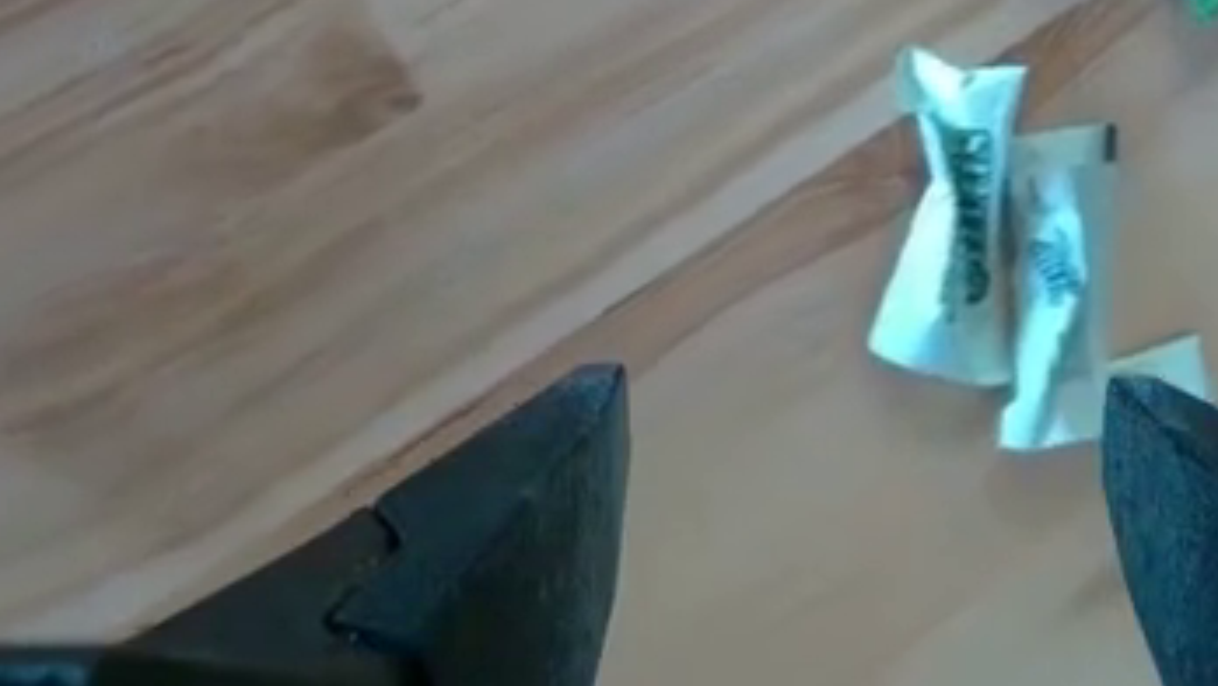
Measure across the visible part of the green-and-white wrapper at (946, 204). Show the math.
Actual size ≈ 5.7 cm
Opposite edges: (938, 374), (953, 67)
Size in the image = sqrt((953 - 938)^2 + (374 - 67)^2) = 307 px
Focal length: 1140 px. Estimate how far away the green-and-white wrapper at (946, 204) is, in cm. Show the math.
Distance = focal length * actual size / size in the image = 1140 * 5.7 / 307 = 21.2 cm
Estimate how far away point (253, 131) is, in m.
0.170
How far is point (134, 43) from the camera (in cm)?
16.3
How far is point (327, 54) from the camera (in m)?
0.173
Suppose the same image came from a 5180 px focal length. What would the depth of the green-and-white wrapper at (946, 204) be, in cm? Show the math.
Distance = focal length * actual size / size in the image = 5180 * 5.7 / 307 = 96.2 cm
